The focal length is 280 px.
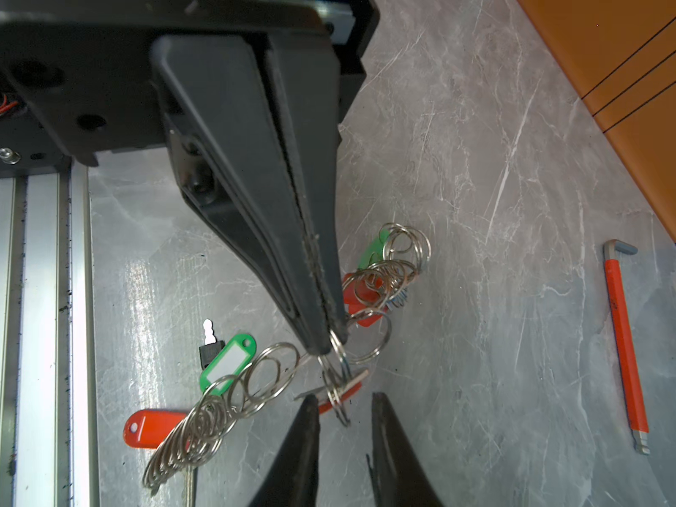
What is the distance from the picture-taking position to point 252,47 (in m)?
0.072

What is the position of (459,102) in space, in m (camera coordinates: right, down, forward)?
(0.175, -0.204, 0.399)

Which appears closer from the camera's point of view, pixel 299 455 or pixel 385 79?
pixel 299 455

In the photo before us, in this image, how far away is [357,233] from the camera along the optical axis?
29.6cm

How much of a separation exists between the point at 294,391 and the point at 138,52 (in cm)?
22.8

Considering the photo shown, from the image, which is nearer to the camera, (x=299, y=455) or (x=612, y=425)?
(x=299, y=455)

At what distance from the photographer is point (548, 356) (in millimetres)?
298

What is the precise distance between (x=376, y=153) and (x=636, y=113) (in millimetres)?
464

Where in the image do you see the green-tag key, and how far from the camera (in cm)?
(227, 362), 22.6 cm

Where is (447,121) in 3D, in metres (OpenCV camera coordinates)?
(0.150, -0.170, 0.381)

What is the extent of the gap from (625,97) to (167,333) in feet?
2.348

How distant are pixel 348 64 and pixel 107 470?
10.76 inches

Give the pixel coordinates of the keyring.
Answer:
[204,426]

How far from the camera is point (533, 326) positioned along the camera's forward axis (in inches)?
12.03

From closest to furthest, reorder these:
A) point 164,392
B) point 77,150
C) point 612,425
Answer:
point 77,150
point 164,392
point 612,425

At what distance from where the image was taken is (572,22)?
19.35 inches

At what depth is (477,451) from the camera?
253mm

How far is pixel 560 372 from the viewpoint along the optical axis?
0.295 meters

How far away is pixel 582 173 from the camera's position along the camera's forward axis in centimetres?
40.9
